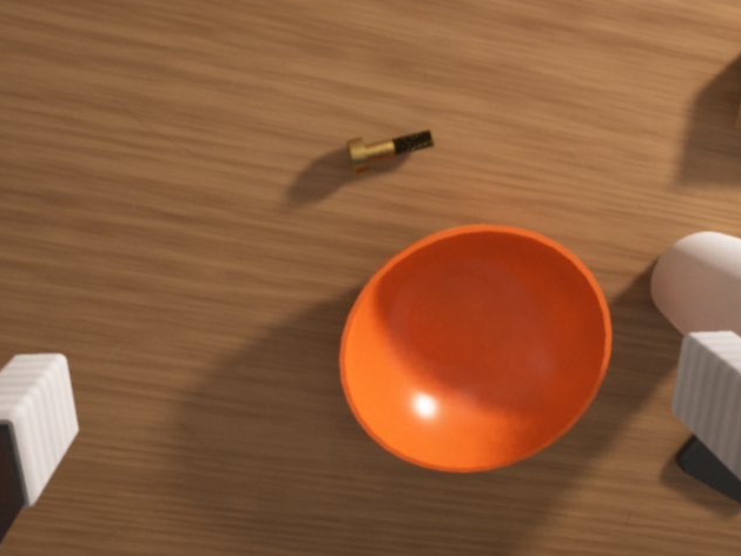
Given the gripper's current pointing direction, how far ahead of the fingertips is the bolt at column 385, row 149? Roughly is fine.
approximately 24 cm
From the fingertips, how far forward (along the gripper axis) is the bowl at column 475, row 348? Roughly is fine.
approximately 25 cm
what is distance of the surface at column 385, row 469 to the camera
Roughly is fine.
approximately 42 cm
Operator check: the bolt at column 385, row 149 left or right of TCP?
right
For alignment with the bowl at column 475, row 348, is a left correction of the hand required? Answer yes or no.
no
